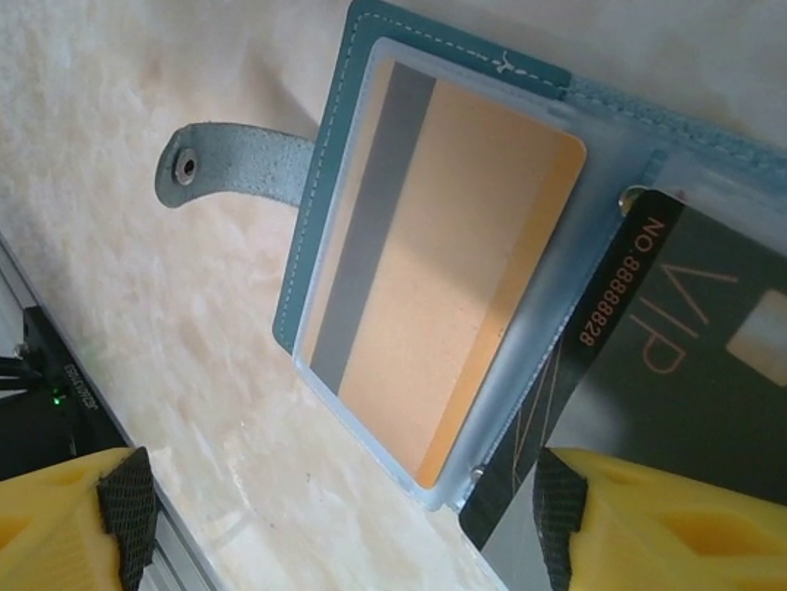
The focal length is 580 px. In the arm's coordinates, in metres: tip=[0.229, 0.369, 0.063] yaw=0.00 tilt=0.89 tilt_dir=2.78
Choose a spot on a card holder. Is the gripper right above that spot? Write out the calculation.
Card holder: pixel (404, 252)
Going straight down, the gripper lands at: (486, 407)
Gap right in the picture ≈ -0.023 m
Gap up in the picture ≈ 0.030 m
Picture right, in the arm's axes = (cos(yaw), sin(yaw)) = (cos(0.00), sin(0.00)) = (1.000, 0.000)
Picture up, in the arm's axes = (-sin(yaw), cos(yaw)) = (0.000, 1.000)
Move = gap right · picture right + gap up · picture up = -0.023 · (1.000, 0.000) + 0.030 · (0.000, 1.000) = (-0.023, 0.030) m
Target = tip + move = (0.229, 0.369) + (-0.023, 0.030) = (0.206, 0.399) m
Length of the move = √((-0.023)² + 0.030²) = 0.038 m
Lined up (within 0.02 m)? 0.038 ≥ 0.02, so no
